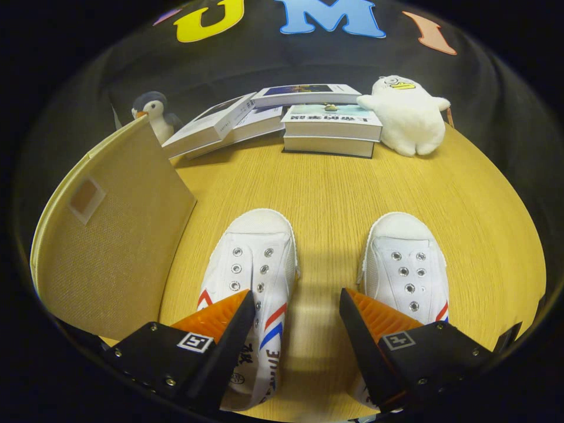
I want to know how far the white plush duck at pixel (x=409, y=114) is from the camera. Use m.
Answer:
Its depth is about 0.24 m.
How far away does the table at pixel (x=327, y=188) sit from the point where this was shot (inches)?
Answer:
Close to 11 in.
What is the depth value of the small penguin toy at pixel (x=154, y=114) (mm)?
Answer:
About 339 mm.
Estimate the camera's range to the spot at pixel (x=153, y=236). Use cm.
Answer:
The camera is 20 cm from the spot at pixel (x=153, y=236).
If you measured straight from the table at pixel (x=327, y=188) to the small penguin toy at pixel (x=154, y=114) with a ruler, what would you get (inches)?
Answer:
Somewhere around 18 in.
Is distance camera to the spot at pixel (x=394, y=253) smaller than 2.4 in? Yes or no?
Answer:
No.
